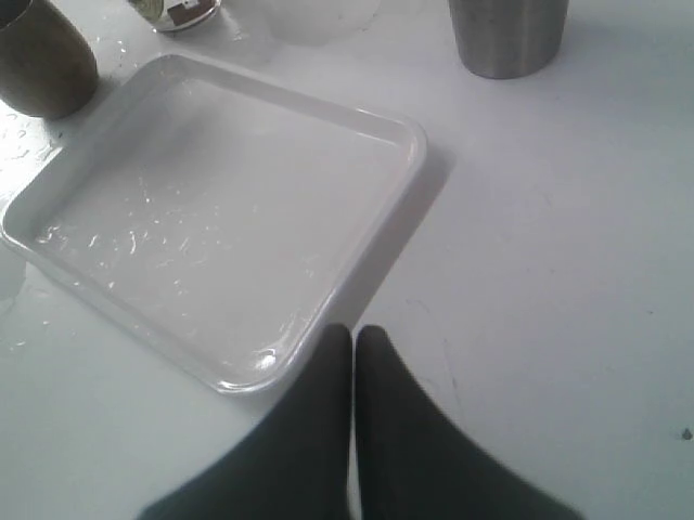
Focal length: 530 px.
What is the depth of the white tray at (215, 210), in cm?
32.6
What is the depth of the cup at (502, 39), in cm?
30.1
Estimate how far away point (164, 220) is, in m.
0.331
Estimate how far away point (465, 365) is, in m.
0.239
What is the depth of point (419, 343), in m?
0.250
